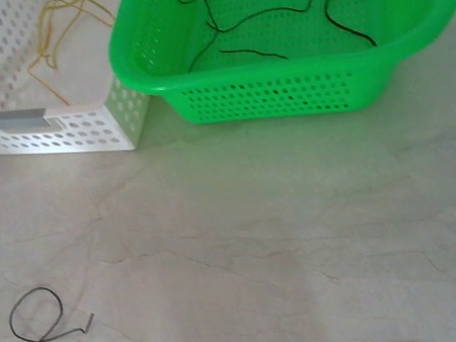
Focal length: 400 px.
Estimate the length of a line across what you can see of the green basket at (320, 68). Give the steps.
Physical size ≈ 23.5 cm
Edge pixels: (110, 52), (416, 52)
Size in the image = 416 - 110 = 306 px
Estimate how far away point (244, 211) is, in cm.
35.0
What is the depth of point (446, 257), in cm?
28.5
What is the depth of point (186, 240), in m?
0.358
